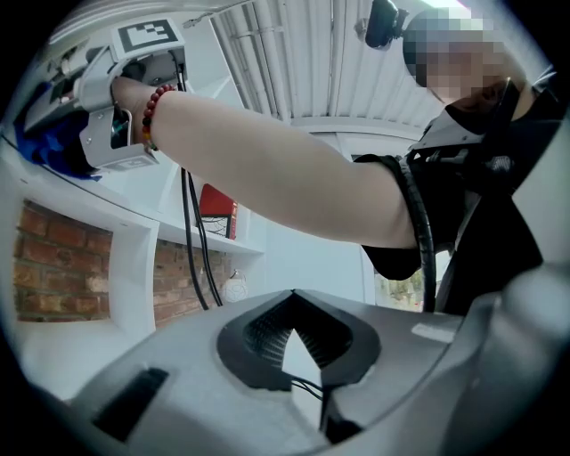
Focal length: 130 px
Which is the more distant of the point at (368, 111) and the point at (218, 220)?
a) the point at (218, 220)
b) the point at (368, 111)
b)
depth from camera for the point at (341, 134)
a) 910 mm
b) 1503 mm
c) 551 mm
b)
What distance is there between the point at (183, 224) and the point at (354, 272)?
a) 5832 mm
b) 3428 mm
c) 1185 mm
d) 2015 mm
c)
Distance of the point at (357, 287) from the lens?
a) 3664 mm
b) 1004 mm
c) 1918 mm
b)
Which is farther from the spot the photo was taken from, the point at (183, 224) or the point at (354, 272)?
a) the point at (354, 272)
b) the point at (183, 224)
a)
